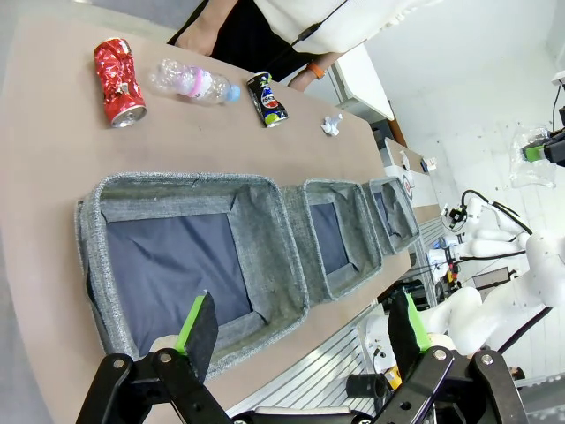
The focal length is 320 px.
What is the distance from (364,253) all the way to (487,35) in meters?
3.217

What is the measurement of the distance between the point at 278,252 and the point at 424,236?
1.886 m

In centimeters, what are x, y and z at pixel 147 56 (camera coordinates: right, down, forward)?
(-22.9, -26.5, 45.1)

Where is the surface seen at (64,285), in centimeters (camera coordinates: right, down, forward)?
(-23.9, 7.5, 28.3)

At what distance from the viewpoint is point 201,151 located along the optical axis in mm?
499

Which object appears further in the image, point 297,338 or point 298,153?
point 298,153

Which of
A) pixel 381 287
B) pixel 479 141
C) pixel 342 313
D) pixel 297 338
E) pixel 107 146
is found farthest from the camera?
pixel 479 141

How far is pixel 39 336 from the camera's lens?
0.796 feet

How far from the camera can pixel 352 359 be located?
0.940 metres

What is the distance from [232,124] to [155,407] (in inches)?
19.01

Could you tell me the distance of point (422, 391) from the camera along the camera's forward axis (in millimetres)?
76

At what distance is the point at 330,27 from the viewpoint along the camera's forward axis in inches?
27.72

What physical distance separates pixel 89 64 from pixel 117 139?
0.127 m

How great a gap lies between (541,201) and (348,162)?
3251mm

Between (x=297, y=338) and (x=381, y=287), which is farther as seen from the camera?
(x=381, y=287)

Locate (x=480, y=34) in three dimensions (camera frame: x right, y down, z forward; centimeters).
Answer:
(200.0, -186.6, 247.8)

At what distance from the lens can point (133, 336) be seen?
0.327 m

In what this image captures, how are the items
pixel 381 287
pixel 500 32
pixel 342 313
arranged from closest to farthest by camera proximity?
pixel 342 313 → pixel 381 287 → pixel 500 32

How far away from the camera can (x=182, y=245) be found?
41.8 centimetres

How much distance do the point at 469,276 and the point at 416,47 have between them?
2297 mm

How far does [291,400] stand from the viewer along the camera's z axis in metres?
0.684

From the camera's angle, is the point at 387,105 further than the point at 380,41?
No

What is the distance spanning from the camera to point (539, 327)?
2.745 metres
